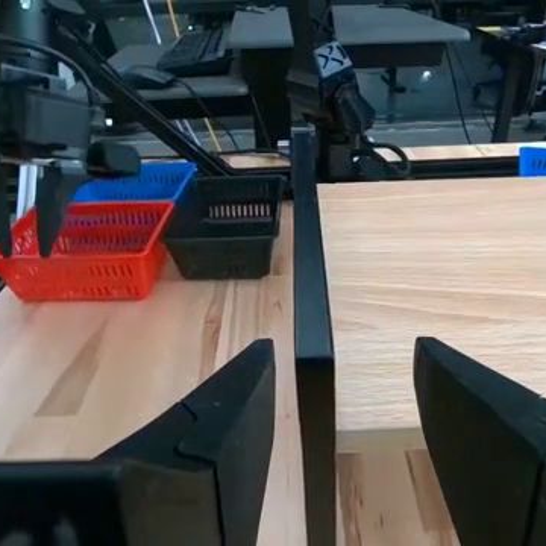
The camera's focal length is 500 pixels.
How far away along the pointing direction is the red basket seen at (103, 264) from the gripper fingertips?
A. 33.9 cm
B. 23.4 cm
A.
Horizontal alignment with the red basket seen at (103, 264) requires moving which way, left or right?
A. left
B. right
A.
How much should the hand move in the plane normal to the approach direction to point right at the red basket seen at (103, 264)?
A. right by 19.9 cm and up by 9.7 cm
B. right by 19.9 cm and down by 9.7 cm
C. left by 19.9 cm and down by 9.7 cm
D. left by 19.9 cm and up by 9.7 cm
C.
